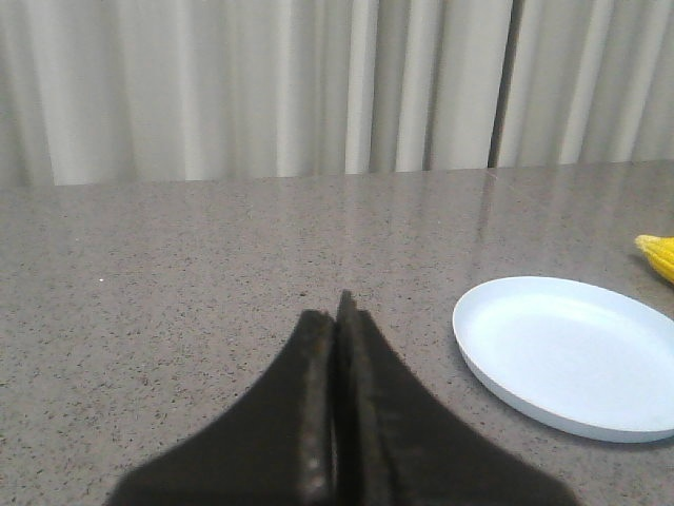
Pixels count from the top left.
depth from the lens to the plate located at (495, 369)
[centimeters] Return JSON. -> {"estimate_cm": 37.7}
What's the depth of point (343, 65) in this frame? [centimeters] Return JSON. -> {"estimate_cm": 74.7}
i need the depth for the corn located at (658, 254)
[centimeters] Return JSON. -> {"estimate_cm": 51.4}
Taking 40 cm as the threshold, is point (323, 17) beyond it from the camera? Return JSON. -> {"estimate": true}
